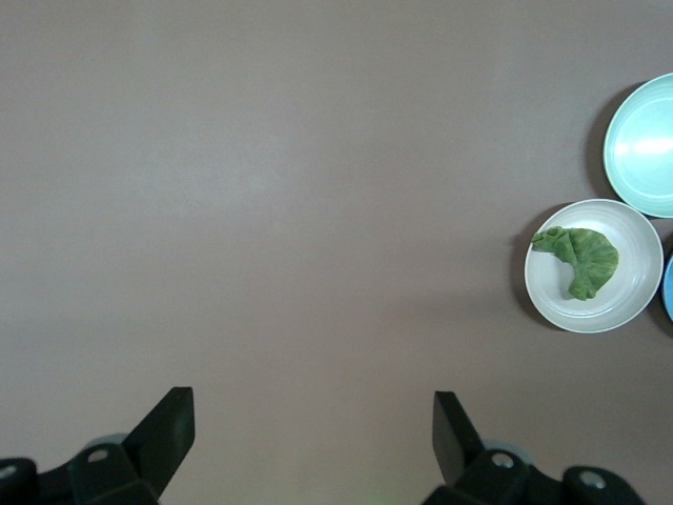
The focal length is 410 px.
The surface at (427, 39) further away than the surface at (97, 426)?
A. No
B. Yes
A.
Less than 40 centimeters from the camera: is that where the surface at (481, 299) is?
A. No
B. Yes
A.
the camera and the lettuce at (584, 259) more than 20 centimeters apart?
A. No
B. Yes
B.
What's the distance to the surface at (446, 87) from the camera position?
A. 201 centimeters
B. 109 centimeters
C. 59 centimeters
C.
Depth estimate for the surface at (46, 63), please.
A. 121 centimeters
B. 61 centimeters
B.
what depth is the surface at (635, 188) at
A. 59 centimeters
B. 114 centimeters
A.
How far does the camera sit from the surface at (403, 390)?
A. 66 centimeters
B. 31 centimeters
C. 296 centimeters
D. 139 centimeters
A.
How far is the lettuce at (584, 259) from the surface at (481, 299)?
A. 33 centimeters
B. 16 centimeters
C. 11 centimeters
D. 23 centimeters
B.
